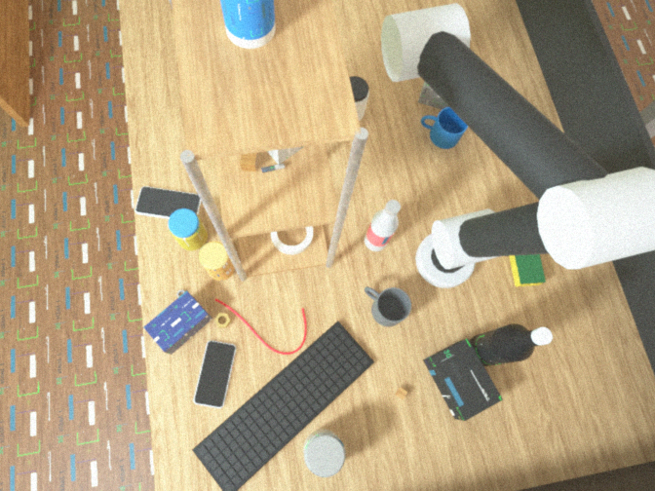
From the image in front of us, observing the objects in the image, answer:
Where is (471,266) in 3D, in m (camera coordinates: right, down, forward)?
(0.354, 0.052, 1.189)

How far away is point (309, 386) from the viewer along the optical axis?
43.24 inches

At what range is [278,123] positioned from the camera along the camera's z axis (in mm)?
596

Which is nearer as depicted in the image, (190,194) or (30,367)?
(190,194)

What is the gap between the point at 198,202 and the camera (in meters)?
1.224

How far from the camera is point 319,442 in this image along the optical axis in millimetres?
967

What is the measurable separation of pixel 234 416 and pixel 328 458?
244 mm

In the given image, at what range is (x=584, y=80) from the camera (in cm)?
124.7

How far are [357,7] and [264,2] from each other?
0.995 m

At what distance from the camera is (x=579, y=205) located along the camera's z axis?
0.578 metres

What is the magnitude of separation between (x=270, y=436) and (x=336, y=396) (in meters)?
0.171

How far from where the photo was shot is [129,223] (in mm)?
2072

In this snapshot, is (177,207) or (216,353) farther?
(177,207)

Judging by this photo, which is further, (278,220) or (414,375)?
(414,375)

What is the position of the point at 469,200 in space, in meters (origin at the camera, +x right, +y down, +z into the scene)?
(0.376, -0.120, 1.280)

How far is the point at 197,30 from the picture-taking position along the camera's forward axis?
2.068 ft

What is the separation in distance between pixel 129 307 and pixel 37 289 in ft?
1.277
